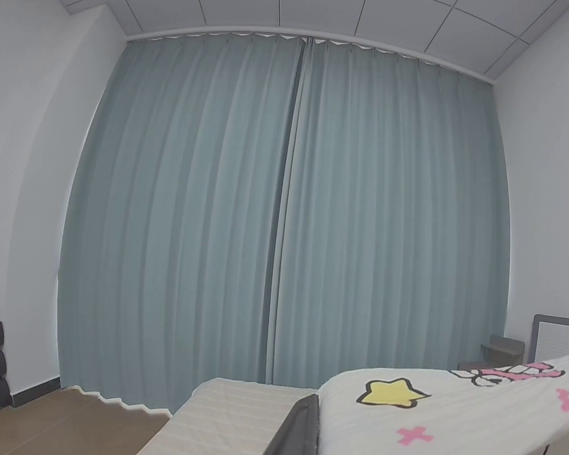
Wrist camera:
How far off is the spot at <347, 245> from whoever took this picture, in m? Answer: 1.57 m
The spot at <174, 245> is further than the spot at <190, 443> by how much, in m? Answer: 0.97 m
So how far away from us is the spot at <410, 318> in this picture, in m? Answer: 1.47 m
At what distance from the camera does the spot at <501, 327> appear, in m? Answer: 1.42 m
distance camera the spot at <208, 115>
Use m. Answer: 1.79 m
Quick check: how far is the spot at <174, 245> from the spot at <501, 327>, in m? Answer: 2.40 m
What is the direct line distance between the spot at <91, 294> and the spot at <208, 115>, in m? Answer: 1.47 m
